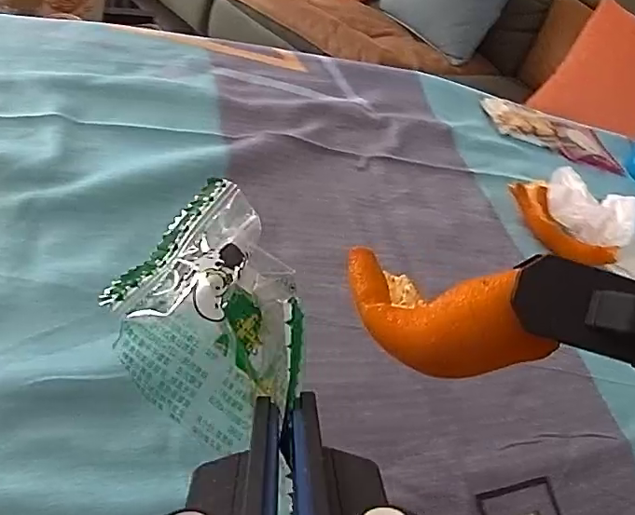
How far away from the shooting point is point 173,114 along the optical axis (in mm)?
307

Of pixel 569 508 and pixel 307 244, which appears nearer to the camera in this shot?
pixel 569 508

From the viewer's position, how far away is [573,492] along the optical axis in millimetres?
210

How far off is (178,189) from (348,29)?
1.30 m

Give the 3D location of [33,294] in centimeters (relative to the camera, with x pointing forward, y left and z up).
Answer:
(19.4, 10.5, -1.4)

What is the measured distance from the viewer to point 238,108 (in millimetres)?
334

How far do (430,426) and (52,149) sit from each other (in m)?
0.21

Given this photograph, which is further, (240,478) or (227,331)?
(227,331)

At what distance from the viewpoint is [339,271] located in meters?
0.26

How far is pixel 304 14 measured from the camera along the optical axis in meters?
1.48

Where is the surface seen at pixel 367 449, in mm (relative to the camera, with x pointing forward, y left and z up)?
(197, -19, -68)

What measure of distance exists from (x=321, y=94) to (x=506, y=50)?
143.9cm

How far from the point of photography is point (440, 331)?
0.14 meters

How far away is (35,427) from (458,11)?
164.4 centimetres

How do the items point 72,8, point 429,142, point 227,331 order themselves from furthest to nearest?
point 72,8 → point 429,142 → point 227,331

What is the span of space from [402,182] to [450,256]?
60 mm

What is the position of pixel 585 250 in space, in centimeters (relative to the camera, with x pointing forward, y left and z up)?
(32.7, -16.5, 0.4)

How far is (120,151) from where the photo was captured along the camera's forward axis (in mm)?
268

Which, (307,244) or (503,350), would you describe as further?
(307,244)

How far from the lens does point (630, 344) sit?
4.54 inches

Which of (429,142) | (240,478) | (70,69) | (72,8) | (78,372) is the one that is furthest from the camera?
(72,8)

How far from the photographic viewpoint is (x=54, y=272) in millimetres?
206

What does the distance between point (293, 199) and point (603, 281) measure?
0.617ft
